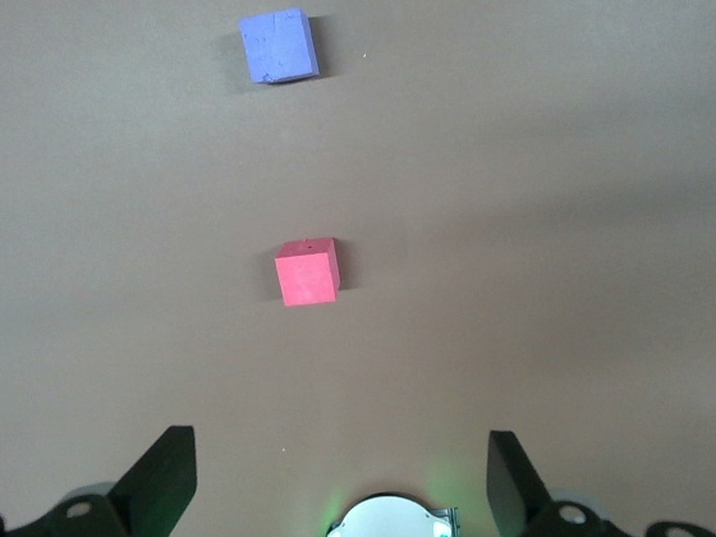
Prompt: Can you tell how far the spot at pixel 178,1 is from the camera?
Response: 20.6 inches

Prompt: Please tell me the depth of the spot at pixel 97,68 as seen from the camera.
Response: 21.7 inches

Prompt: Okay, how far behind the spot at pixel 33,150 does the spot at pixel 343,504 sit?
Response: 6.1 inches

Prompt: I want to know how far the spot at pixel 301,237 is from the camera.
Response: 23.8 inches

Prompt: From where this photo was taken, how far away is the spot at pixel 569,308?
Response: 24.3 inches

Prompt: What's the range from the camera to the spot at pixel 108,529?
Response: 3.9 inches

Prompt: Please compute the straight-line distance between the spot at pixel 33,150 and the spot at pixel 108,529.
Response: 24.2 inches

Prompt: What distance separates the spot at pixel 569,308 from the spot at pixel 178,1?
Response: 22.5 inches

